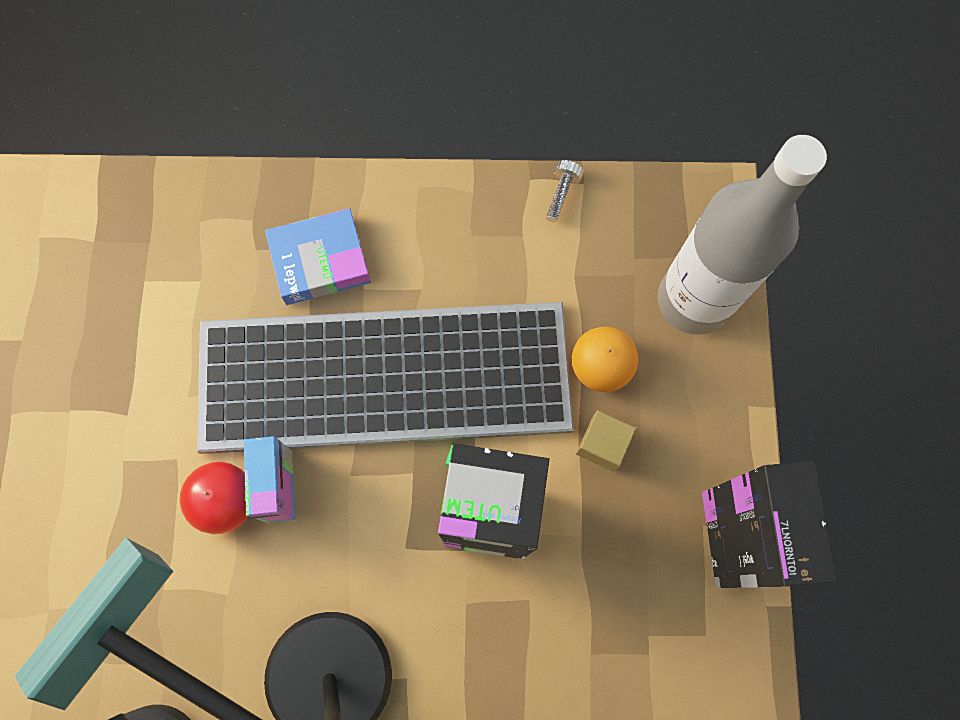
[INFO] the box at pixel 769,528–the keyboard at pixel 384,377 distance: 379 mm
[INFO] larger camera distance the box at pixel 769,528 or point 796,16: point 796,16
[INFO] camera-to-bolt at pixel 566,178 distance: 899 mm
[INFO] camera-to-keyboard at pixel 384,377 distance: 849 mm
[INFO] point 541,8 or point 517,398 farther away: point 541,8
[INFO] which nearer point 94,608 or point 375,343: point 94,608
